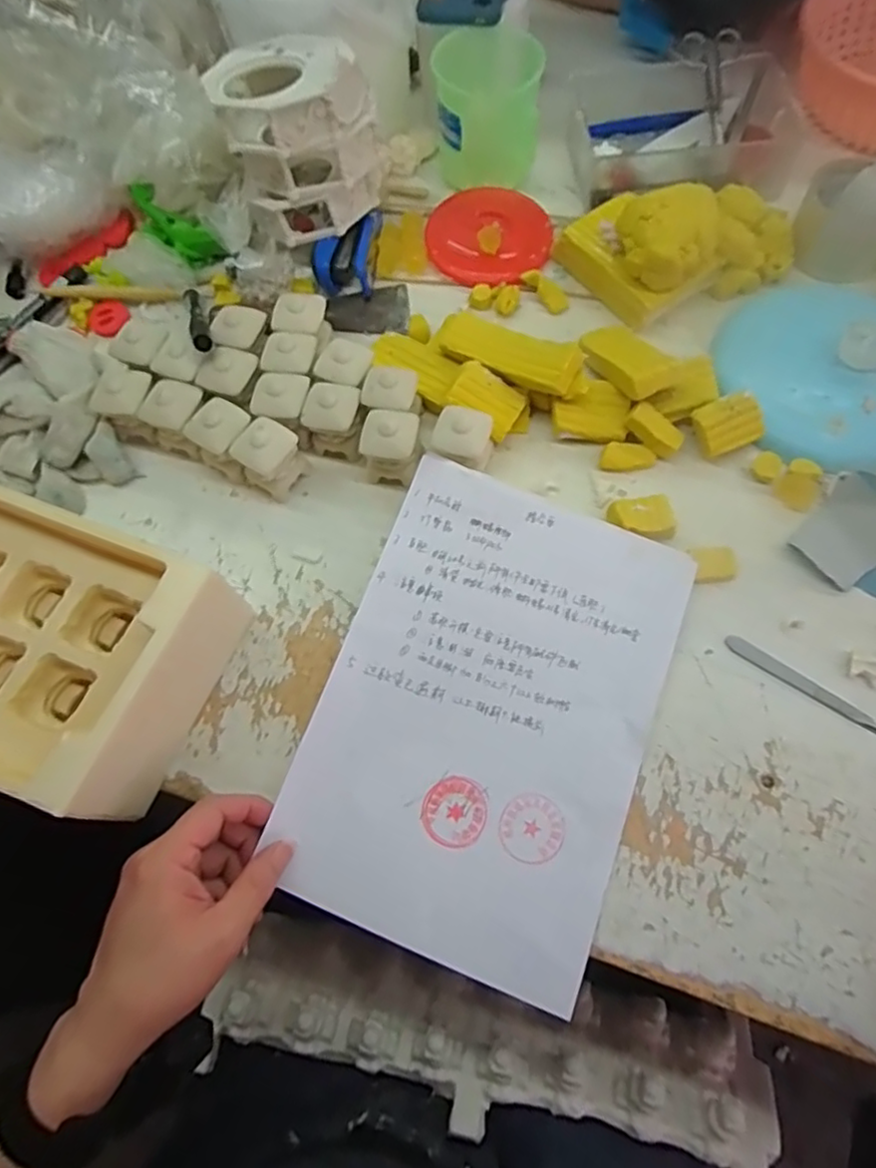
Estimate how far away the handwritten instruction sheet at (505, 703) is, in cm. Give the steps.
Opposite edges: (574, 512), (403, 949)
Physical span: about 30.5 cm
Span in the image = sqrt((574 - 403)^2 + (949 - 512)^2) = 469 px
Focal length: about 640 px
Depth = focal length * physical span / span in the image = 640 * 30.5 / 469 = 41.6 cm
